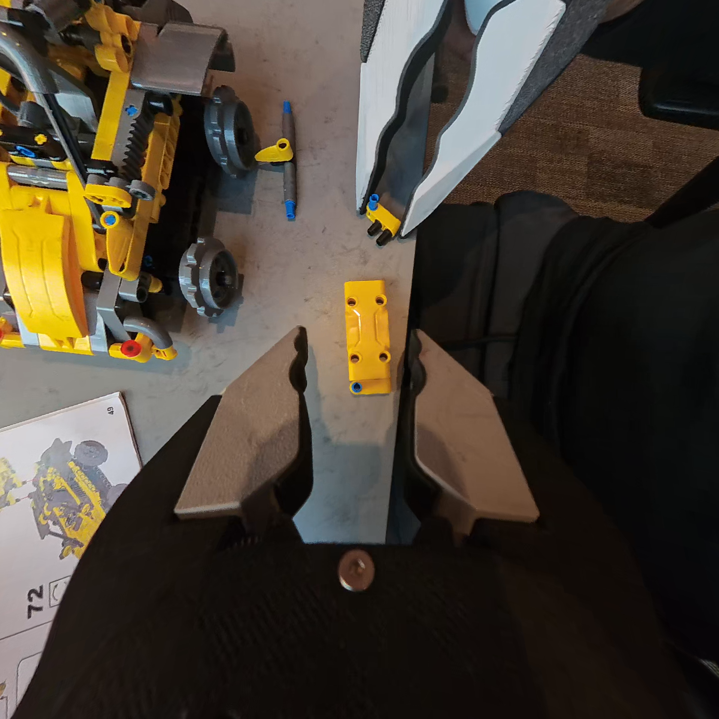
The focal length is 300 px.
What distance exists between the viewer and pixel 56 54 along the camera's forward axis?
0.140 metres

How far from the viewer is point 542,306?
0.255 metres

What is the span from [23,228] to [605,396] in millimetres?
315

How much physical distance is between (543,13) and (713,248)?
0.554 feet

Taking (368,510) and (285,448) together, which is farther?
(368,510)

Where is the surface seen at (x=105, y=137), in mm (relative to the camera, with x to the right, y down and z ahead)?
(-105, -92, 125)

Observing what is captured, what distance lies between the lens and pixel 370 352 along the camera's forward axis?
168mm

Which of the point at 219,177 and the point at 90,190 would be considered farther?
the point at 219,177

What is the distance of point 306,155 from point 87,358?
0.573ft

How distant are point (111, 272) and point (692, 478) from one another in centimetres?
30.7

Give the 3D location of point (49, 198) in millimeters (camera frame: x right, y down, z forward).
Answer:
(-128, -67, 125)

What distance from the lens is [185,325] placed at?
0.174m

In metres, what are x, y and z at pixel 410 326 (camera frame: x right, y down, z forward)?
(0.052, -0.034, 0.305)

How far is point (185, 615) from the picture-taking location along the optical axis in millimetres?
45

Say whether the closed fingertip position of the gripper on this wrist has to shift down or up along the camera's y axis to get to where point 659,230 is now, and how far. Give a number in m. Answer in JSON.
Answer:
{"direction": "up", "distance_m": 0.082}

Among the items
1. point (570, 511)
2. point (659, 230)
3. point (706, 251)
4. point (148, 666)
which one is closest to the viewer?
point (148, 666)

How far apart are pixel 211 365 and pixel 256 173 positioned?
4.72 inches

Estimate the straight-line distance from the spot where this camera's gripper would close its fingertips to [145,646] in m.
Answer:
0.127

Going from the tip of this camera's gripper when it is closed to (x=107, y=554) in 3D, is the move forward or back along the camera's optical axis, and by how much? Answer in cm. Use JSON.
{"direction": "back", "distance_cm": 9.7}

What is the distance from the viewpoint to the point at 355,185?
173mm

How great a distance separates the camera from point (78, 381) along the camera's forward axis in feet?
0.550

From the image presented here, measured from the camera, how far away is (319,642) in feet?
0.139

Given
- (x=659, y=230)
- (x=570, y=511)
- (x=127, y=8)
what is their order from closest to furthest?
(x=570, y=511) < (x=127, y=8) < (x=659, y=230)

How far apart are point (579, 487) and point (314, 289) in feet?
0.498

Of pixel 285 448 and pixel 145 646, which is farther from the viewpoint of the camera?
pixel 285 448

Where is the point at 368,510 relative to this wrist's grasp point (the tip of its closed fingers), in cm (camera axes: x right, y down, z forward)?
(0.5, 9.9, 1.4)

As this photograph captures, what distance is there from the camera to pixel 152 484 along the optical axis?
6.7 cm
